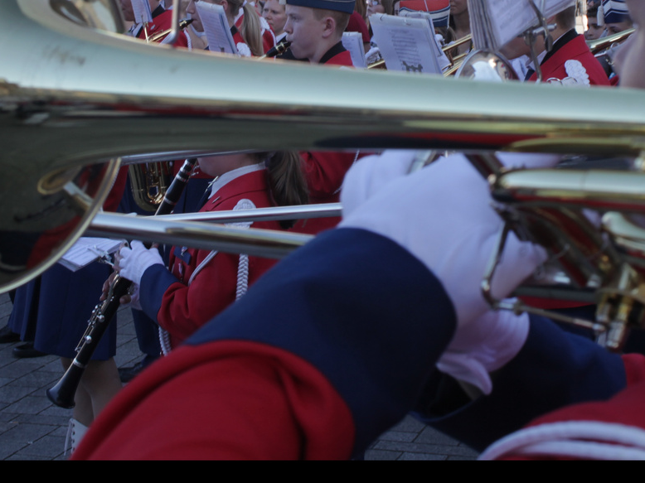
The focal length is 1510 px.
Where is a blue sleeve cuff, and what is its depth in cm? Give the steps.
Position in the image: (350, 321)
Opposite edges: (141, 297), (439, 355)
Apparent size = sqrt((439 - 141)^2 + (355 - 297)^2) = 304 px
Physical size ≈ 13.9 cm
Distance from the camera = focal length * physical size / apparent size = 1510 * 13.9 / 304 = 69.0 cm
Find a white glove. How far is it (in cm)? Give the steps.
Position in the image: (439, 227)
Opposite edges: (357, 161), (521, 340)
Apparent size = sqrt((521 - 357)^2 + (340 - 161)^2) = 243 px
Physical size ≈ 11.8 cm
Distance from the camera = focal length * physical size / apparent size = 1510 * 11.8 / 243 = 73.3 cm
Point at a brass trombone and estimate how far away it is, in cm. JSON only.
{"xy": [190, 106], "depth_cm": 74.2}
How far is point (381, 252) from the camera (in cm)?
71.8
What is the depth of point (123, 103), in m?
0.77
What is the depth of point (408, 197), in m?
0.74
